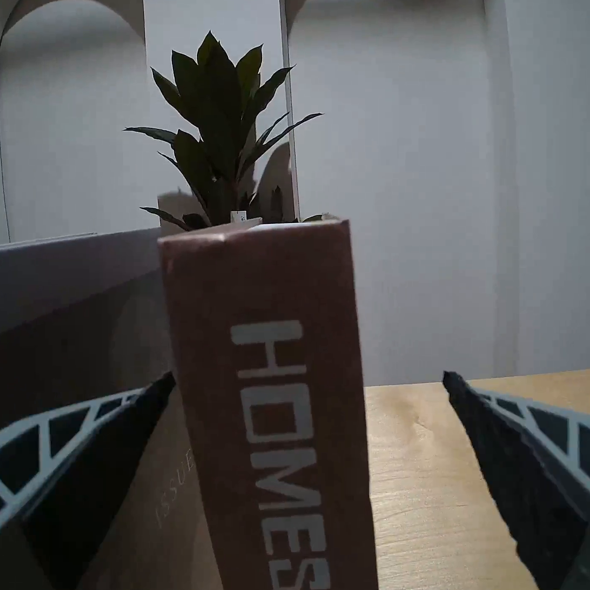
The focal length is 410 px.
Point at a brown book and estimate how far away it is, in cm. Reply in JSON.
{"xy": [263, 318], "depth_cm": 8.4}
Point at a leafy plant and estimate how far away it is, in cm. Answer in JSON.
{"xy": [218, 93], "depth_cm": 109.5}
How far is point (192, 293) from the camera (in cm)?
8.3
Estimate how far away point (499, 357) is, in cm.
165.2
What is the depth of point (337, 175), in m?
1.607
